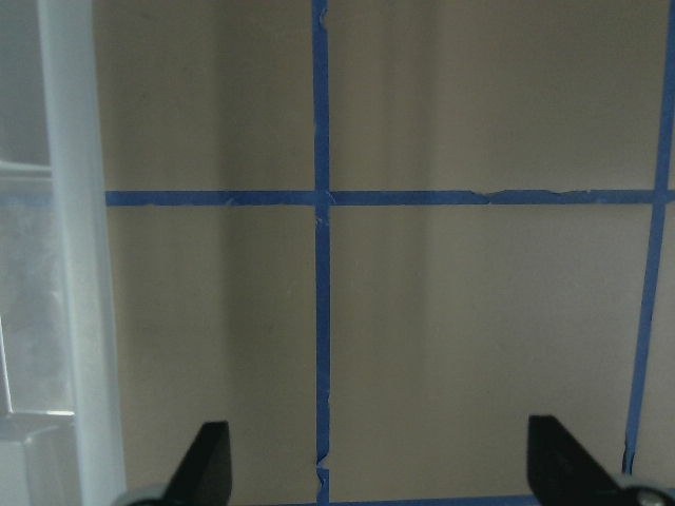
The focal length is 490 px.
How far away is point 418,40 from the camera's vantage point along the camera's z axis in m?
0.32

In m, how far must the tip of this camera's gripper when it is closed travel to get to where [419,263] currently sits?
0.20

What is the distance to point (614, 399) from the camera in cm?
37.4

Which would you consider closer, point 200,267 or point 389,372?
point 200,267

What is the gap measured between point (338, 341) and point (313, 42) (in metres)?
0.20

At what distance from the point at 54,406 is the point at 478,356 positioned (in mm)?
311

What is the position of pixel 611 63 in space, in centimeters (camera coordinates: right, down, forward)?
(18.1, -12.6, 32.5)

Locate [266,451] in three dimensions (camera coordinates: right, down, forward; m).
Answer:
(-0.055, 0.150, 0.370)

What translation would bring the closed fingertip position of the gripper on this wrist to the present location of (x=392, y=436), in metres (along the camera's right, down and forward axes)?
(0.029, 0.082, 0.212)

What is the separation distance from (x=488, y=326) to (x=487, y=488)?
13.5 centimetres

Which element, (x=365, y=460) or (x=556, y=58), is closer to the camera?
(x=556, y=58)

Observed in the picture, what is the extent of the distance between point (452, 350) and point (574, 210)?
0.13 meters

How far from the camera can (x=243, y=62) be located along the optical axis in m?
0.32

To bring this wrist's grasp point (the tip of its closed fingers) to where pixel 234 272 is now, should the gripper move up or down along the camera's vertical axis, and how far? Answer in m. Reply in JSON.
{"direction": "up", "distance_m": 0.044}

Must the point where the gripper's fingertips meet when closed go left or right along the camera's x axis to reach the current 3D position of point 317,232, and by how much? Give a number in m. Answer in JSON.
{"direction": "left", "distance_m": 0.027}

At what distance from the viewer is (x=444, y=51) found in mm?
319

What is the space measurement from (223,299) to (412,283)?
0.14 m

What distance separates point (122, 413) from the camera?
359 mm

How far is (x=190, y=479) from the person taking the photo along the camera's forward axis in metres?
0.11

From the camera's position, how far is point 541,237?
0.35m

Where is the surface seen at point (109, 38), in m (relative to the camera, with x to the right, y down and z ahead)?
(-0.146, -0.136, 0.309)

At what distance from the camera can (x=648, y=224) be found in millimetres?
348

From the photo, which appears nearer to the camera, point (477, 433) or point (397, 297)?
point (397, 297)

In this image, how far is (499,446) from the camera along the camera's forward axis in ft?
1.24

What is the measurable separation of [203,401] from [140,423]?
0.05m
